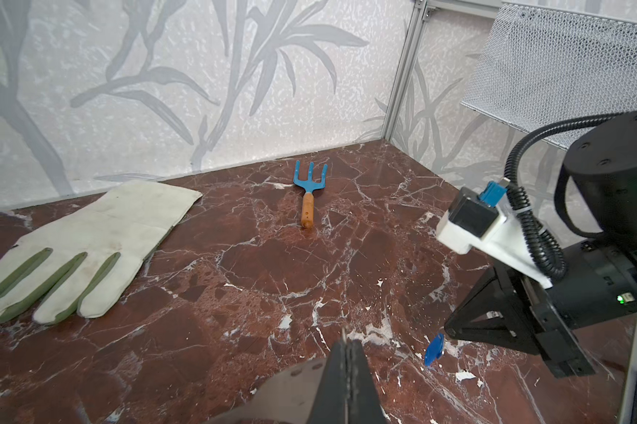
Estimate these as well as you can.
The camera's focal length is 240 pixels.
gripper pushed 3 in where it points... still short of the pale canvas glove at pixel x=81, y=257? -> Yes.
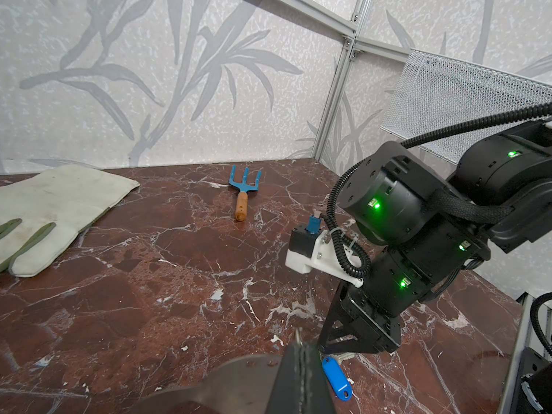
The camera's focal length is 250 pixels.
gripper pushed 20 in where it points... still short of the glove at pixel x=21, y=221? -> No.
